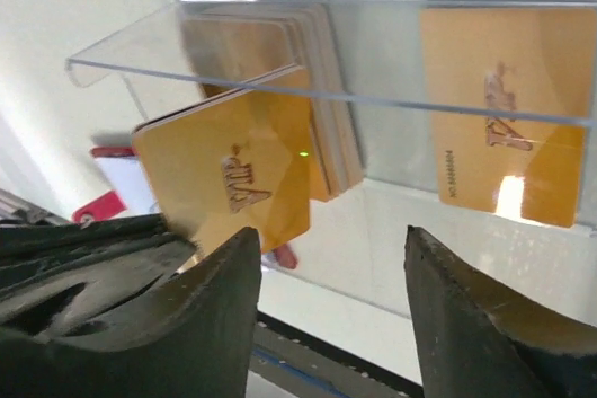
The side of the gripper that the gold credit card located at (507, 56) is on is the right.
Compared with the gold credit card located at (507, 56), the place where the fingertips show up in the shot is lower.
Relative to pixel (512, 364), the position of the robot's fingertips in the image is higher.
